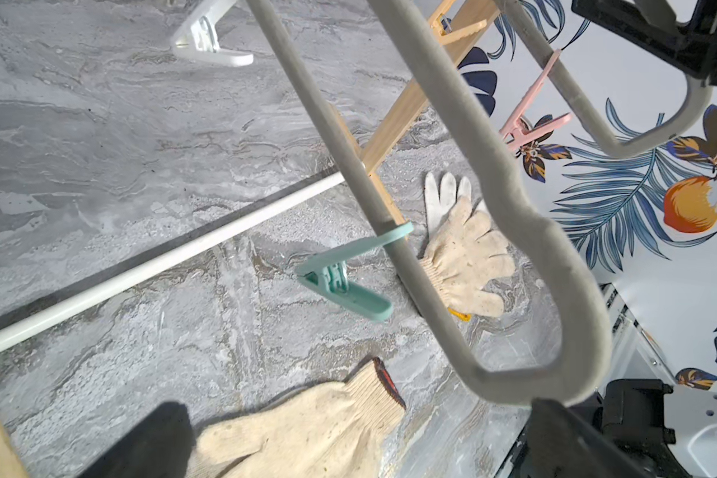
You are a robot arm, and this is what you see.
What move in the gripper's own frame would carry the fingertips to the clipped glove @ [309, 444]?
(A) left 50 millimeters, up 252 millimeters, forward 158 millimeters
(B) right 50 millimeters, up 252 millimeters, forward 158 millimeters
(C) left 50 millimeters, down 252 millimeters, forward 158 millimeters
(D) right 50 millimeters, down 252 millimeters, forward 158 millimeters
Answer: C
